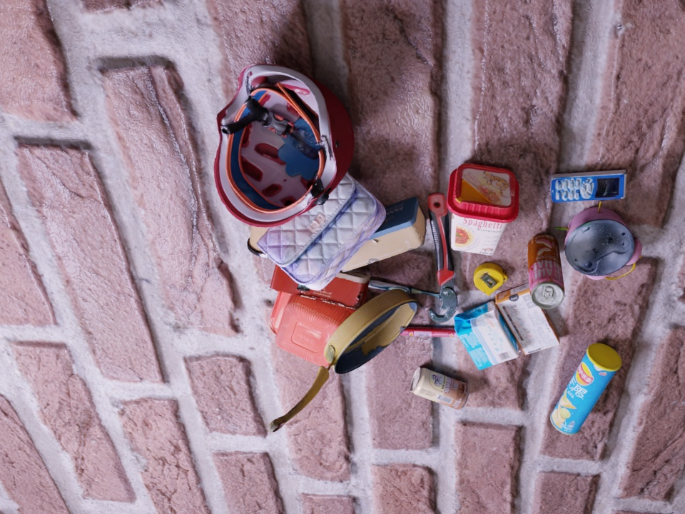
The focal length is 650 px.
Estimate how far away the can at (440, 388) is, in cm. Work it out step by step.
Edge pixels: (412, 378), (467, 398)
Real size parallel to the image plane ≈ 12.4 cm
Apparent size = sqrt((467 - 412)^2 + (398 - 378)^2) = 59 px
Distance = focal length * real size / apparent size = 650 * 12.4 / 59 = 136.6 cm
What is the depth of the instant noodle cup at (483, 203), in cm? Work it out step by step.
Edge pixels: (483, 164), (483, 254)
Real size parallel to the image plane ≈ 15.0 cm
Apparent size = 254 - 164 = 90 px
Distance = focal length * real size / apparent size = 650 * 15.0 / 90 = 108.3 cm
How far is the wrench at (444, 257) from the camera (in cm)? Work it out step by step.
Edge pixels: (440, 192), (443, 323)
Real size parallel to the image plane ≈ 23.9 cm
Apparent size = sqrt((443 - 440)^2 + (323 - 192)^2) = 131 px
Distance = focal length * real size / apparent size = 650 * 23.9 / 131 = 118.6 cm
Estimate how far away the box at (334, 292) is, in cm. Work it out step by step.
Edge pixels: (272, 273), (366, 293)
Real size parallel to the image plane ≈ 17.4 cm
Apparent size = sqrt((366 - 272)^2 + (293 - 273)^2) = 96 px
Distance = focal length * real size / apparent size = 650 * 17.4 / 96 = 117.8 cm
